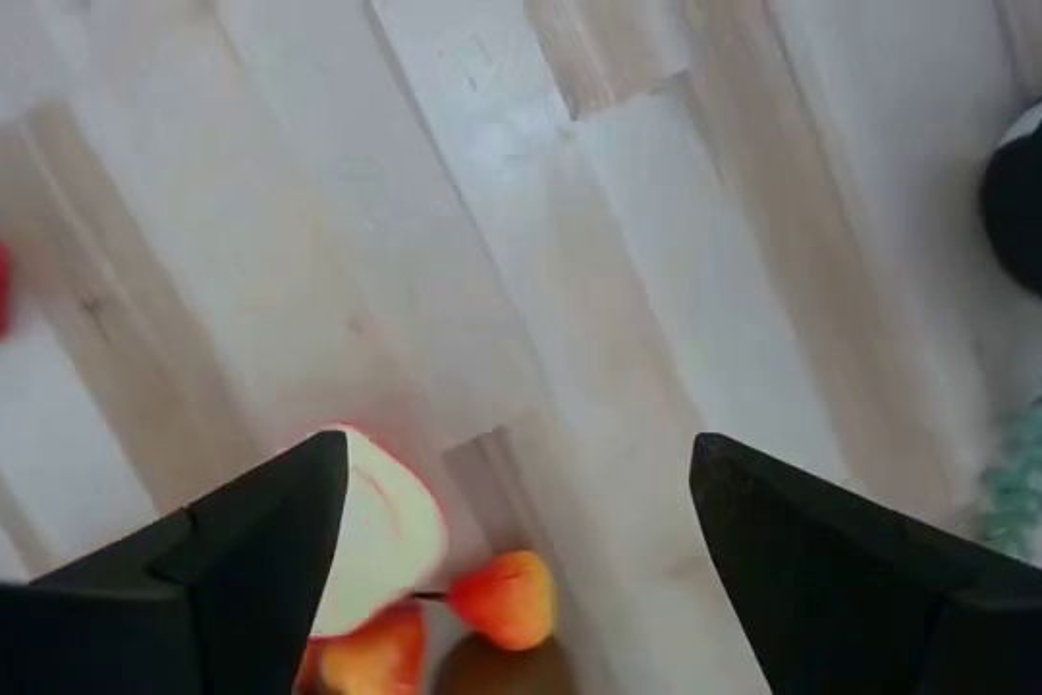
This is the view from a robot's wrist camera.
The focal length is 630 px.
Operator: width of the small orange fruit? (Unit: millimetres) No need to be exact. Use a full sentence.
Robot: In reality, the small orange fruit is 30 millimeters wide.
